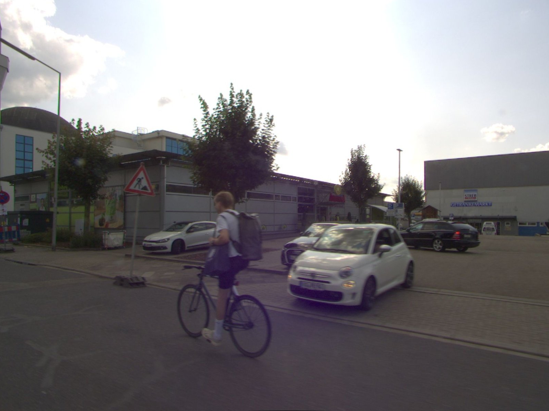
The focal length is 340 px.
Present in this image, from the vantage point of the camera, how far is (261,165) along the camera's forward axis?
13424 millimetres

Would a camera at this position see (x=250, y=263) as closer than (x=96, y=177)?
Yes

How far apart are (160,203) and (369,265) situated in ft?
55.1

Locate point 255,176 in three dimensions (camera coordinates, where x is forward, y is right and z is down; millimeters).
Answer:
(13547, -748, -1102)

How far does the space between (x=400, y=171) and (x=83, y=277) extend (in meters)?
20.3

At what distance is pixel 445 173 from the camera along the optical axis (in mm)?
57866

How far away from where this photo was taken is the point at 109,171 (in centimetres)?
1931

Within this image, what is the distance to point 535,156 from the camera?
5054 centimetres

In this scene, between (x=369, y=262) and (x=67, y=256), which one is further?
(x=67, y=256)

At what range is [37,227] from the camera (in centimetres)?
2396

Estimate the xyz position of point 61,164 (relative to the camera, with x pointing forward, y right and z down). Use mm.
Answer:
(17850, -10917, -2040)

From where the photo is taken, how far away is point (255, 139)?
14.1 m

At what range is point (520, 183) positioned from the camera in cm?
5157

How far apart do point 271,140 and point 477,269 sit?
29.8ft

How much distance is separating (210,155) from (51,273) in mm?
6313

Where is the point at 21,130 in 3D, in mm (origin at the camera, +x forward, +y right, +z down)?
(42028, -30408, -8712)

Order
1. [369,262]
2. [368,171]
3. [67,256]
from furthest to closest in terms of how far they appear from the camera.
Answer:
[368,171], [67,256], [369,262]

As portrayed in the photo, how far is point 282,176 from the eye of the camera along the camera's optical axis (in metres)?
28.8

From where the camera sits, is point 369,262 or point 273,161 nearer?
point 369,262

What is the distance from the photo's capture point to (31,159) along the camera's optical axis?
1689 inches

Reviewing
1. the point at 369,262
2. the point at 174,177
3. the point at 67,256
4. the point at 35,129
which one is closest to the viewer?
the point at 369,262

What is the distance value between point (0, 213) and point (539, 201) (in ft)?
229

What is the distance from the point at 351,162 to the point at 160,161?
15.1 meters
